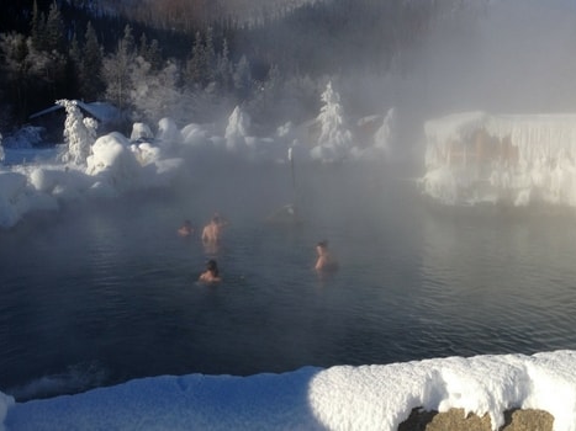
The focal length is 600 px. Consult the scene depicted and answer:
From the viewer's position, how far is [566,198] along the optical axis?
2410 centimetres

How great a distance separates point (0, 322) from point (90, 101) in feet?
139

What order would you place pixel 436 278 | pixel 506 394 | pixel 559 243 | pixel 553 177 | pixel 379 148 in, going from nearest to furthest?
1. pixel 506 394
2. pixel 436 278
3. pixel 559 243
4. pixel 553 177
5. pixel 379 148

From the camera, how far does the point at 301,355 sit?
35.6ft

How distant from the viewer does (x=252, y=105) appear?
202 ft

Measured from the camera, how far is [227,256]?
18.1m

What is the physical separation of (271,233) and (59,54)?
35793mm

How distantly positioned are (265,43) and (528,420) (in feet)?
256

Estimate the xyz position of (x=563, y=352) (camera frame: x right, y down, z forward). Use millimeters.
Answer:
(2357, 1179, 5067)

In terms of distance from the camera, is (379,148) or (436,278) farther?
(379,148)

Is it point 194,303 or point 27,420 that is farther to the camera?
point 194,303

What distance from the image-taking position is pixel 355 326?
40.1 ft

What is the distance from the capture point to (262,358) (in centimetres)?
1077

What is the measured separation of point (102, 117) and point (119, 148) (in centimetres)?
2043

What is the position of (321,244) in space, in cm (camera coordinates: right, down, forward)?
(87, 76, 1577)

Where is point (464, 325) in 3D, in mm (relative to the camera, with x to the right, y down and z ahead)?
(3612, 2261, 12211)

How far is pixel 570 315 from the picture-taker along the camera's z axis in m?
12.9

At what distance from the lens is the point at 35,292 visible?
15132mm

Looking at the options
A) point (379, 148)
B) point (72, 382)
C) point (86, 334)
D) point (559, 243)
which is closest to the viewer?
point (72, 382)

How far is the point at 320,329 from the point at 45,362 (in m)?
5.08

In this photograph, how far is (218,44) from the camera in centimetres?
7347

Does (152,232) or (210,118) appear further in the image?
(210,118)

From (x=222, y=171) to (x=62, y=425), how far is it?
37.3 metres
